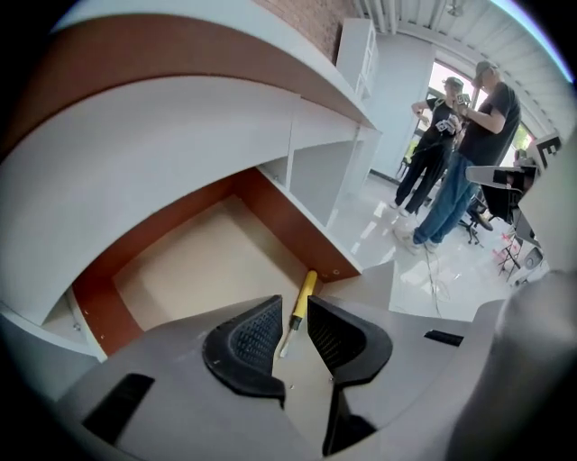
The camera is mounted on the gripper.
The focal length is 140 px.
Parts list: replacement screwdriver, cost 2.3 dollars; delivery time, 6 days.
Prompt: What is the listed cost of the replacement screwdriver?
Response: 2.3 dollars

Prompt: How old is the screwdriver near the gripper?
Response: The age of the screwdriver cannot be determined from the photo.

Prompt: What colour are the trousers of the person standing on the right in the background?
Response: They are blue.

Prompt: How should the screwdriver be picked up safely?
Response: It should be grasped firmly by its handle, with the metal tip kept pointed away from people.

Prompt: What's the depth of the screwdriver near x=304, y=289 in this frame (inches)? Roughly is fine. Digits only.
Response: 9

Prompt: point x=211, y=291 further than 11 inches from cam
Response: no

